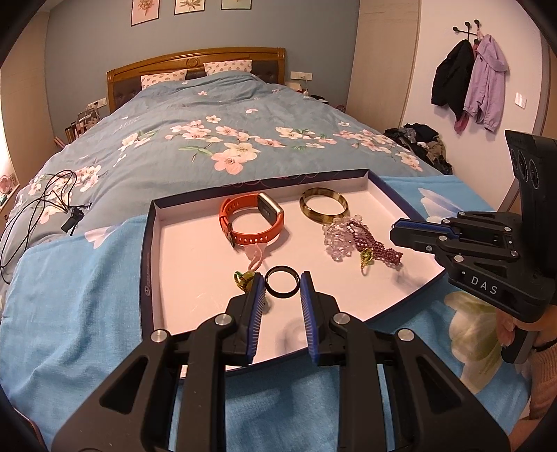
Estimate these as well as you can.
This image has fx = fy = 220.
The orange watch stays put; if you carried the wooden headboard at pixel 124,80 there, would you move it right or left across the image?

Right

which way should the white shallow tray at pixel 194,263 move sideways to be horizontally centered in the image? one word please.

Right

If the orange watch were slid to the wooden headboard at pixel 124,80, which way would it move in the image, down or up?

Up

